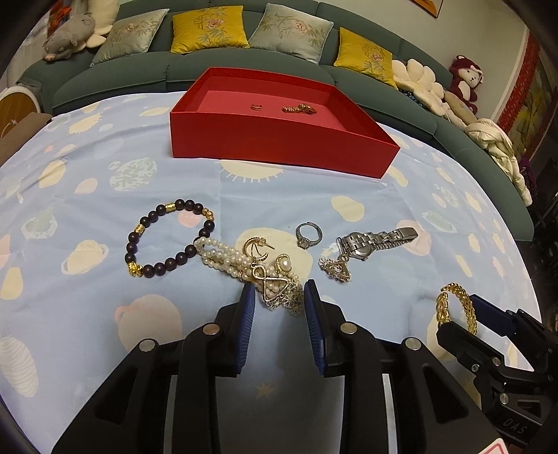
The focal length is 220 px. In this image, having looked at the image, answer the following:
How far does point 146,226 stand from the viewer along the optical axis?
0.14 meters

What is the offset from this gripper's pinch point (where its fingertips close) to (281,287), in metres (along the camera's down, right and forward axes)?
(-0.003, 0.001, 0.001)

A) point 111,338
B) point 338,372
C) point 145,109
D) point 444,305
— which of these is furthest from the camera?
point 145,109

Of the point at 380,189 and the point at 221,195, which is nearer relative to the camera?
the point at 221,195

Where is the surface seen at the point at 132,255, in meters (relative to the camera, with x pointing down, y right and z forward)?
(0.014, -0.097, 0.118)

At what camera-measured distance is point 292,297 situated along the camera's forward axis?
130 mm

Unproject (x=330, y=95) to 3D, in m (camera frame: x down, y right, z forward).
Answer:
(-0.274, 0.099, 0.354)

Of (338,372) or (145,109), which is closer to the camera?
(338,372)

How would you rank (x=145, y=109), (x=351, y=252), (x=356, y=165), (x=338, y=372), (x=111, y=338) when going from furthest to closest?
(x=145, y=109)
(x=356, y=165)
(x=351, y=252)
(x=111, y=338)
(x=338, y=372)

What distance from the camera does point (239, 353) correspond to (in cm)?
7.0

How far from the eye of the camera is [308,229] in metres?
0.17

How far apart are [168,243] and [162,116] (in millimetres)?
218

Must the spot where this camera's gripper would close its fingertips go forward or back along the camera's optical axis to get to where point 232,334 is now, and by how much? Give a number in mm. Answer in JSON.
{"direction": "back", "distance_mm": 53}

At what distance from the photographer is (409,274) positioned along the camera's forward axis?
0.16 meters

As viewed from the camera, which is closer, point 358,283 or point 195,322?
point 195,322

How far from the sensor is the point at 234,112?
0.27 metres

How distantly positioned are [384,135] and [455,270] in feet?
0.60

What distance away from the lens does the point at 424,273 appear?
0.17 metres

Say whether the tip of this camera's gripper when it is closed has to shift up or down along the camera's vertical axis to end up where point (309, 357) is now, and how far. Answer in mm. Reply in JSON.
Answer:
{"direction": "down", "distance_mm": 36}

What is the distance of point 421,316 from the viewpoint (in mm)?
139

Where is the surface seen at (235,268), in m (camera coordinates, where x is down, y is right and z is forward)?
(0.021, -0.027, 0.130)

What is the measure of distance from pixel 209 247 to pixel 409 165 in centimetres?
33.8

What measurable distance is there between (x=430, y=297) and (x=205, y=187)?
218 millimetres

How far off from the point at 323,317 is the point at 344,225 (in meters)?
0.11

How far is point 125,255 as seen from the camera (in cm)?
12.0

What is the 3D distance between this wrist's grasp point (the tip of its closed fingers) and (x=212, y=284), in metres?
0.04

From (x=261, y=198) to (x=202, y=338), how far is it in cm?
12.7
